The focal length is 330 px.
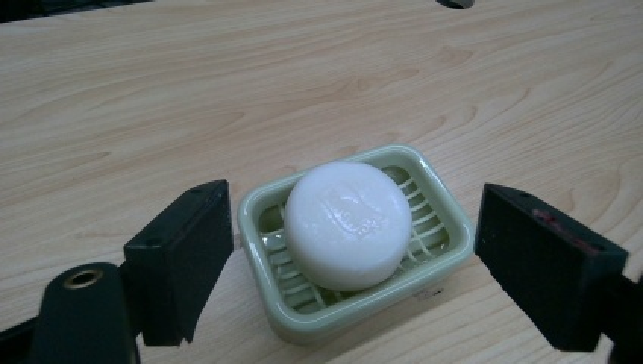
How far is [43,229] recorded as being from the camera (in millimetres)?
196

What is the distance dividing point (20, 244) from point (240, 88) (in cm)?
17.5

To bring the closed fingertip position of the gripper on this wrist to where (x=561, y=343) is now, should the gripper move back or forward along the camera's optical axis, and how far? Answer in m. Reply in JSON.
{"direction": "back", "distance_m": 0.045}

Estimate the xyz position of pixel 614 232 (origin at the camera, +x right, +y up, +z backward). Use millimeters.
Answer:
(203, -35, -226)

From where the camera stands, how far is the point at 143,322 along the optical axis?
0.07m

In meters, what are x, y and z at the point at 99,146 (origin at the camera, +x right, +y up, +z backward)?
(-0.156, 0.025, -0.229)

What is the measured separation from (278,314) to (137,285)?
98 mm

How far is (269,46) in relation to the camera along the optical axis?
297 mm

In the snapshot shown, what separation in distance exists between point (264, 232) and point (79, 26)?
268 mm

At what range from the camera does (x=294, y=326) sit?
151 mm

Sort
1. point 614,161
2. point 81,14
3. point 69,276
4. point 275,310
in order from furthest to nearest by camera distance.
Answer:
point 81,14 → point 614,161 → point 275,310 → point 69,276

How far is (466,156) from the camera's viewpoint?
0.25m

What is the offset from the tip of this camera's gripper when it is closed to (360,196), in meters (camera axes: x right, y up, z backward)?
(0.010, 0.000, -0.052)

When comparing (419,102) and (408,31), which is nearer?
(419,102)

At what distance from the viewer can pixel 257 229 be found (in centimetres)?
17.5

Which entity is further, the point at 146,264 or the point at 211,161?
the point at 211,161

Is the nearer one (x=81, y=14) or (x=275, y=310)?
(x=275, y=310)

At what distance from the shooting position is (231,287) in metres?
0.19

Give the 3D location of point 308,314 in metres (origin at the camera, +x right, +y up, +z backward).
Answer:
(-0.006, -0.065, -0.161)

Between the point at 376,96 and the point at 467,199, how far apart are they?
0.364 feet

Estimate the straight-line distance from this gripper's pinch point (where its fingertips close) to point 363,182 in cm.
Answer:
5.8

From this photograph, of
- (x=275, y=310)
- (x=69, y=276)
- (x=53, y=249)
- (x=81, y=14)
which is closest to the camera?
(x=69, y=276)

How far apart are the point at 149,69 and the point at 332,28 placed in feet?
0.56

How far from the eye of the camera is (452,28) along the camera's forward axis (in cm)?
33.6

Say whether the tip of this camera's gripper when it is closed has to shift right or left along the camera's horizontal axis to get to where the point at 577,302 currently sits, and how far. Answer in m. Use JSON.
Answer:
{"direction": "right", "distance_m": 0.041}

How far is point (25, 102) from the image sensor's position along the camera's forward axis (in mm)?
242

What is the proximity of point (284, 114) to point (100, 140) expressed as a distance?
13.2 centimetres
